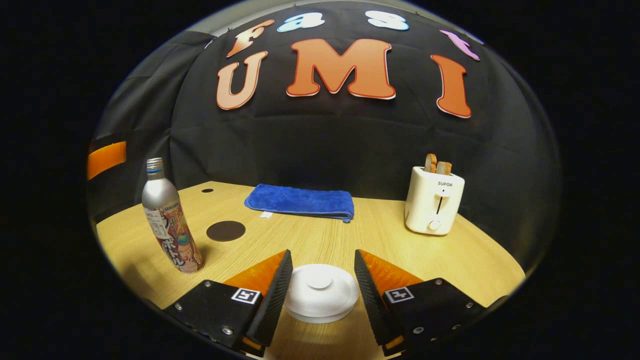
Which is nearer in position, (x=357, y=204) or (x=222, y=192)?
(x=357, y=204)

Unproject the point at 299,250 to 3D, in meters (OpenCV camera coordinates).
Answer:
(-0.043, 0.146, 0.281)

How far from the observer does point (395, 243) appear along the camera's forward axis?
0.969ft

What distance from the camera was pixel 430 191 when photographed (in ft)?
0.94

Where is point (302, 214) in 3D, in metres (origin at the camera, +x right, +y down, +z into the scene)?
(-0.054, 0.097, 0.438)

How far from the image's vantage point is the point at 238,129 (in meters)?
0.57

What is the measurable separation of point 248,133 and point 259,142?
0.07 meters

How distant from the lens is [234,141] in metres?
0.59

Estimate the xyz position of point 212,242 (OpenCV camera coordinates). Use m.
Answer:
(-0.237, 0.143, 0.263)

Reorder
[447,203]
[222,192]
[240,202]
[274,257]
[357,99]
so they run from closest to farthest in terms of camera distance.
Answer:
[274,257], [447,203], [357,99], [240,202], [222,192]

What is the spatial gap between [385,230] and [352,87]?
0.49 metres

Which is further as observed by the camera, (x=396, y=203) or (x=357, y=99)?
(x=396, y=203)

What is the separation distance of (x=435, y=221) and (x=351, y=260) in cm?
21.1

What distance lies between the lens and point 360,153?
50.3 cm

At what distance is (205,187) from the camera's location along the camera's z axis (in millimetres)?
619

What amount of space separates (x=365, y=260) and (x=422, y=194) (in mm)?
269

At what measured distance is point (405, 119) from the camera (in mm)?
417

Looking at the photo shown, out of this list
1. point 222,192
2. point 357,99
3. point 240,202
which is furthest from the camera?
point 222,192

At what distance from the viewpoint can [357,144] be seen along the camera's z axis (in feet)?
1.61

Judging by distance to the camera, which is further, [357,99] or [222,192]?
[222,192]

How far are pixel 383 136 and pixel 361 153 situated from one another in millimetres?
98

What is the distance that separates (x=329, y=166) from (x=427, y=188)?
336mm

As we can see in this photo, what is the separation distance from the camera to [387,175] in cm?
50.9
